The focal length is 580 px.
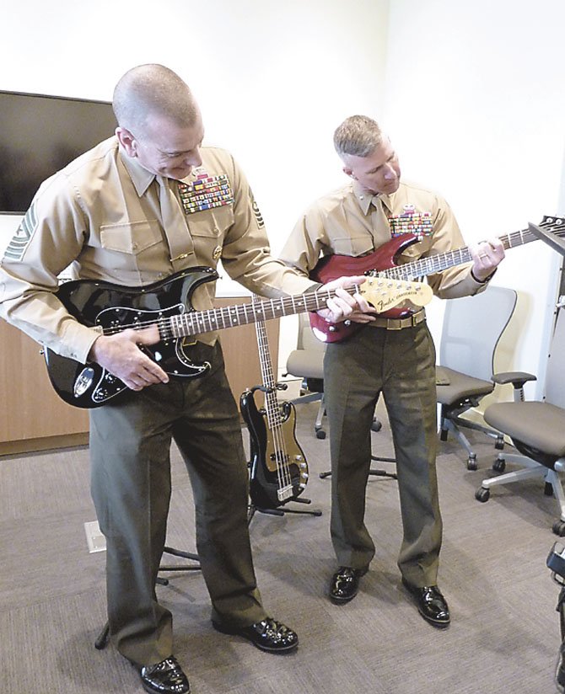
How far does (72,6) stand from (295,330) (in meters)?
2.43

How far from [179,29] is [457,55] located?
67.3 inches

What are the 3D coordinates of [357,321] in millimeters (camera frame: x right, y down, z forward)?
(219, -75, 1695)

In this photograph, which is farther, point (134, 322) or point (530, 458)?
point (530, 458)

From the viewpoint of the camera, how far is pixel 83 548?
2.32 metres

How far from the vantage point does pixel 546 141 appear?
3.06 meters

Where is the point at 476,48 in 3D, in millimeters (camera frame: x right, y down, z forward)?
(1142, -1757, 3434)

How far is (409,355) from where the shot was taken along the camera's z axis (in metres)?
1.87

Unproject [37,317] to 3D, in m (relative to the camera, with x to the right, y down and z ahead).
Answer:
(-0.58, -0.07, 1.38)

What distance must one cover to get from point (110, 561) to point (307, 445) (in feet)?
6.22

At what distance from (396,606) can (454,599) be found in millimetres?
219

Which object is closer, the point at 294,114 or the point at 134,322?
the point at 134,322

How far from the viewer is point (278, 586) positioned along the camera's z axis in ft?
6.87

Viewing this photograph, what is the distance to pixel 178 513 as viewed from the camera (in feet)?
8.56

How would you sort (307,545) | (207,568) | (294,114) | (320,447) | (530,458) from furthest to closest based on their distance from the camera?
(294,114), (320,447), (530,458), (307,545), (207,568)

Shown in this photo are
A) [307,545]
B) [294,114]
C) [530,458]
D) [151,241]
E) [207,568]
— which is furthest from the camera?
[294,114]

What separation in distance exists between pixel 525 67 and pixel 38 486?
10.9 ft

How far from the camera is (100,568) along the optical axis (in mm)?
2197

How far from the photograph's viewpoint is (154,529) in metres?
1.58

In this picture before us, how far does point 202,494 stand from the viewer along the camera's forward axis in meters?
1.71

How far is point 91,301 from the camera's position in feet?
4.79

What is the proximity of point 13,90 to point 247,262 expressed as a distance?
2410 mm

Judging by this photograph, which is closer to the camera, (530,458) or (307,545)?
(307,545)
